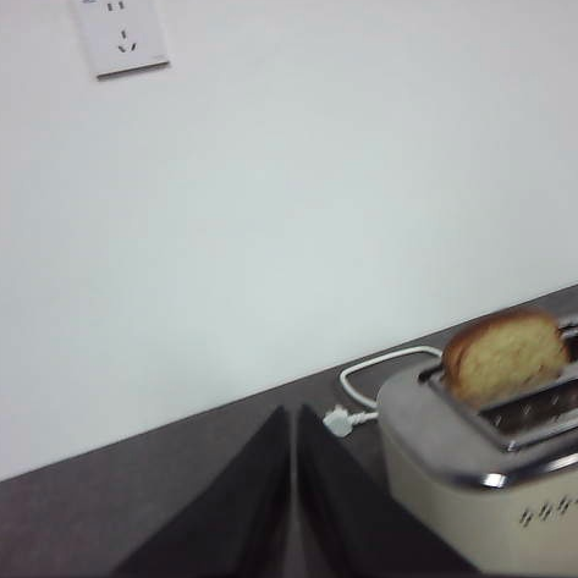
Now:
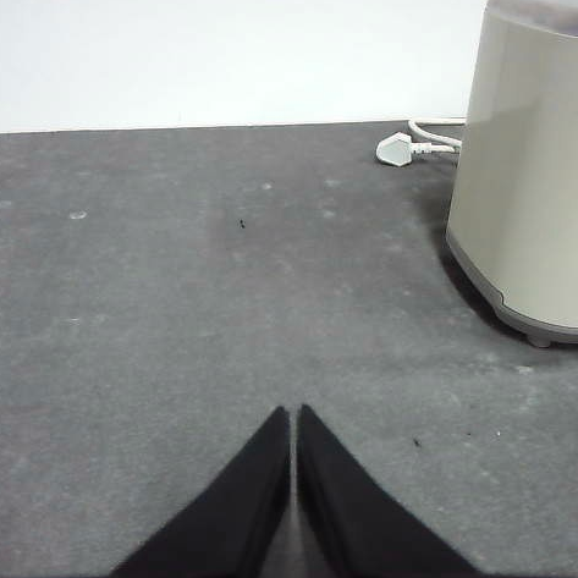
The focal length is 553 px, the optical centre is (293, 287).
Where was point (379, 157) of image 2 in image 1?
[326, 430]
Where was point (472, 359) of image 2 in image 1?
out of view
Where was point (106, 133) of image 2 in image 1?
[85, 458]
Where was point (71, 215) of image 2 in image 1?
out of view
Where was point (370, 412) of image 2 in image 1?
out of view
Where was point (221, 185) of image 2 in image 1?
hidden
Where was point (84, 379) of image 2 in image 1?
out of view
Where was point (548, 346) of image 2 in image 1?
out of view
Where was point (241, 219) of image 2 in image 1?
hidden
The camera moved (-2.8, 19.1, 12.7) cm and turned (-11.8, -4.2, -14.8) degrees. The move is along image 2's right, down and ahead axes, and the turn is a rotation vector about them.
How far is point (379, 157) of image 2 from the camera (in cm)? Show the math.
Same point in image 1: (326, 430)
Lens distortion: small
Without the rotation = (326, 430) rotated by (11.8, 4.2, 14.8) degrees = (343, 323)
Shift in y = 323 − 157 = 166 px
Pixels from centre = 323 − 287 = 36 px
Depth = (focal length × move down − pixels from centre × move ahead) ÷ shift = (553 × 19.1 − 36 × 12.7) ÷ 166 = (10562.3 − 457.2) ÷ 166 = 10105.1 ÷ 166 = 60.9 cm
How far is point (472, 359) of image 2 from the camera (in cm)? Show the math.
Same point in image 1: out of view, so can't triangulate
Depth ≈ 32.8 cm
